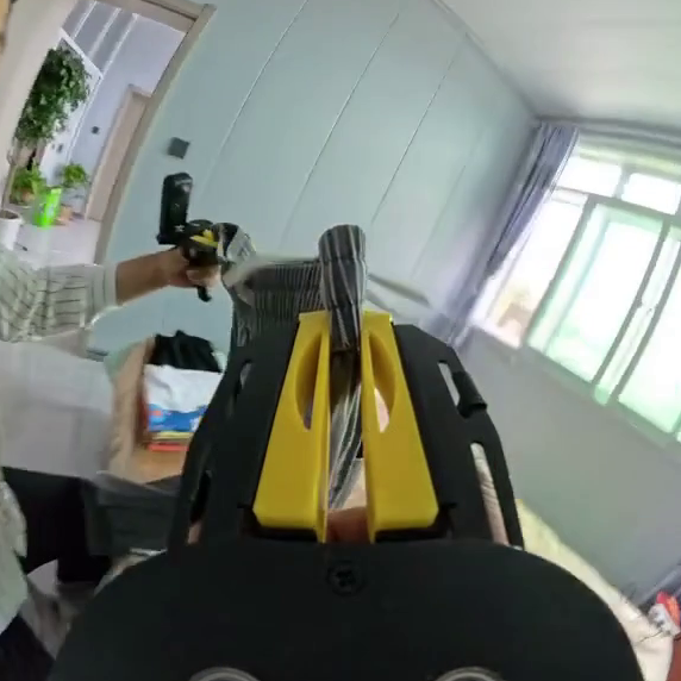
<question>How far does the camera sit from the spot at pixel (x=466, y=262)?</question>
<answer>The distance from the camera to the spot at pixel (x=466, y=262) is 2794 mm.</answer>
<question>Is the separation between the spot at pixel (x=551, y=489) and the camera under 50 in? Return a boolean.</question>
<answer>False</answer>
